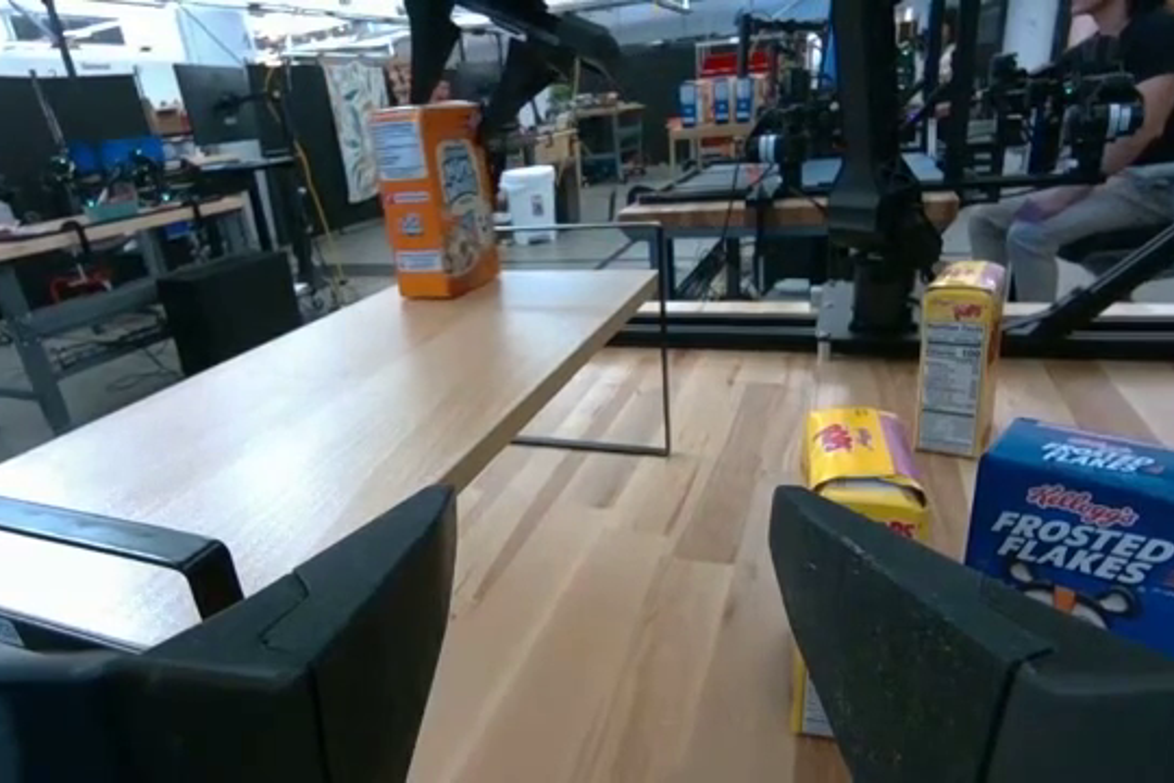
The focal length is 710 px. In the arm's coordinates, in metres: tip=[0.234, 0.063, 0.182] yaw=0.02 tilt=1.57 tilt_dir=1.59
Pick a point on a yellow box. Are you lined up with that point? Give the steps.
Yellow box: at (962, 303)
Spot straight below the gripper: below the image
Offset right in the image ≈ 0.251 m
Offset up in the image ≈ 0.364 m
Image right, in the arm's axes = (cos(yaw), sin(yaw)) = (cos(0.02), sin(0.02)) = (1.000, 0.020)
Image up, in the arm's axes = (-sin(yaw), cos(yaw)) = (-0.020, 1.000)
Move = offset right × image right + offset up × image up = 0.251 × (1.000, 0.020) + 0.364 × (-0.020, 1.000) = (0.244, 0.369) m
New position = tip + move = (0.234, 0.063) + (0.244, 0.369) = (0.478, 0.432) m
Length of the move = √(0.244² + 0.369²) = 0.442 m
Lined up (within 0.02 m)? 0.442 ≥ 0.02, so no
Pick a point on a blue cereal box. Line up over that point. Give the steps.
Blue cereal box: at (1103, 510)
Spot straight below the gripper: below the image
Offset right in the image ≈ 0.173 m
Offset up in the image ≈ 0.123 m
Image right, in the arm's axes = (cos(yaw), sin(yaw)) = (cos(0.02), sin(0.02)) = (1.000, 0.020)
Image up, in the arm's axes = (-sin(yaw), cos(yaw)) = (-0.020, 1.000)
Move = offset right × image right + offset up × image up = 0.173 × (1.000, 0.020) + 0.123 × (-0.020, 1.000) = (0.171, 0.126) m
New position = tip + move = (0.234, 0.063) + (0.171, 0.126) = (0.405, 0.189) m
Length of the move = √(0.171² + 0.126²) = 0.212 m
Lined up already (within 0.02 m)? 0.212 ≥ 0.02, so no
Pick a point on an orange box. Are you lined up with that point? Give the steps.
Orange box: at (431, 159)
Spot straight below the gripper: below the image
Offset right in the image ≈ -0.086 m
Offset up in the image ≈ 0.369 m
Image right, in the arm's axes = (cos(yaw), sin(yaw)) = (cos(0.02), sin(0.02)) = (1.000, 0.020)
Image up, in the arm's axes = (-sin(yaw), cos(yaw)) = (-0.020, 1.000)
Move = offset right × image right + offset up × image up = -0.086 × (1.000, 0.020) + 0.369 × (-0.020, 1.000) = (-0.093, 0.367) m
New position = tip + move = (0.234, 0.063) + (-0.093, 0.367) = (0.141, 0.430) m
Length of the move = √((-0.093)² + 0.367²) = 0.379 m
Lined up (within 0.02 m)? 0.379 ≥ 0.02, so no
